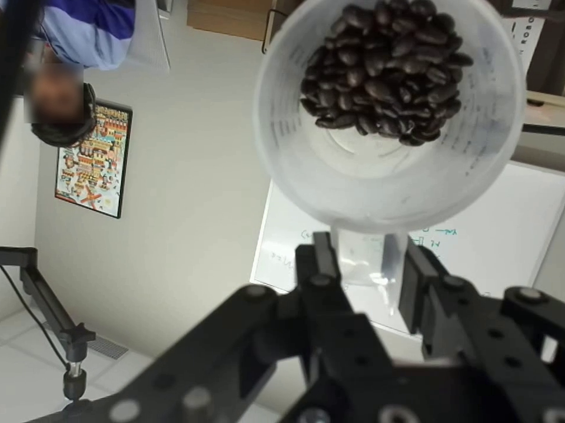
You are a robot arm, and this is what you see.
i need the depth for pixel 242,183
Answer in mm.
About 2418 mm
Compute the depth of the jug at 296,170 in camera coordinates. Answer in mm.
About 159 mm
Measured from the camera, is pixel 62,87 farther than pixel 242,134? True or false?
False
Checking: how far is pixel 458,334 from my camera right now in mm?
About 99 mm
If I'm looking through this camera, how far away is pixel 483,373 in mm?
About 86 mm
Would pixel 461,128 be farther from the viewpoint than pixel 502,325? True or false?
True
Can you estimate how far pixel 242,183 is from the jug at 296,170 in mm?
About 2276 mm
